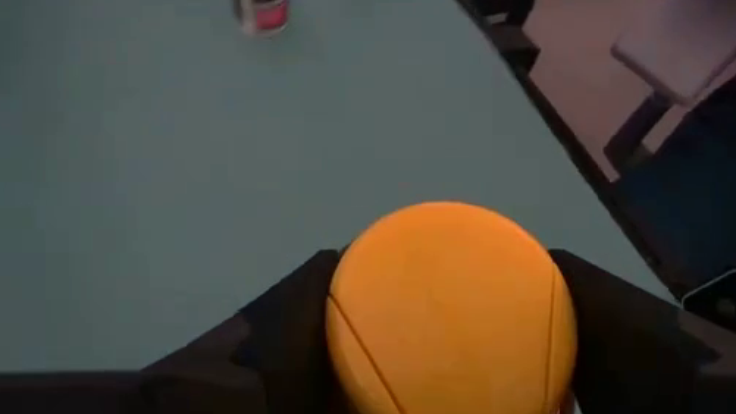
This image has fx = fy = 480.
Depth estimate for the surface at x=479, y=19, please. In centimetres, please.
The depth is 35 centimetres.
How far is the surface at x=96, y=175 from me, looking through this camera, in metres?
Its depth is about 0.26 metres.
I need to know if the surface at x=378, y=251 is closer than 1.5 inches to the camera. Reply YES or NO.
NO
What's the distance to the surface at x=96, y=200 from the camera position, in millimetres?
Maybe 248 millimetres.
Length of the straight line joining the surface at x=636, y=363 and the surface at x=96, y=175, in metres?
Just about 0.26 metres.
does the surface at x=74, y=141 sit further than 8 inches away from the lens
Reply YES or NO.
YES
